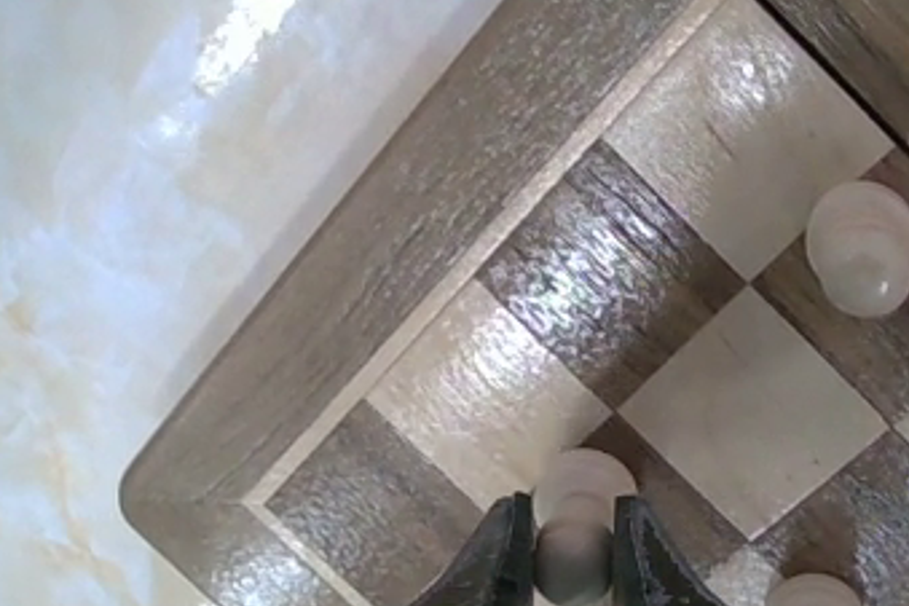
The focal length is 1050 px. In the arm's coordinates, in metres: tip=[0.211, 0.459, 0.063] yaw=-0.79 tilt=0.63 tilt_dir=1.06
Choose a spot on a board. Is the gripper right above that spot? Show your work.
Board: pixel (416, 234)
Spot straight below the gripper: (580, 511)
Gap right in the picture: about -0.030 m
Gap up in the picture: about 0.037 m
Picture right, in the arm's axes = (cos(yaw), sin(yaw)) = (cos(-0.79), sin(-0.79)) = (0.704, -0.710)
Picture up, in the arm's axes = (-sin(yaw), cos(yaw)) = (0.710, 0.704)
Move = gap right * picture right + gap up * picture up = -0.030 * (0.704, -0.710) + 0.037 * (0.710, 0.704) = (0.005, 0.047) m
Goal = tip + move = (0.211, 0.459) + (0.005, 0.047) = (0.216, 0.506) m
Distance to move = sqrt(0.005^2 + 0.047^2) = 0.047 m
Lined up (within 0.02 m)? 0.047 >= 0.02, so no
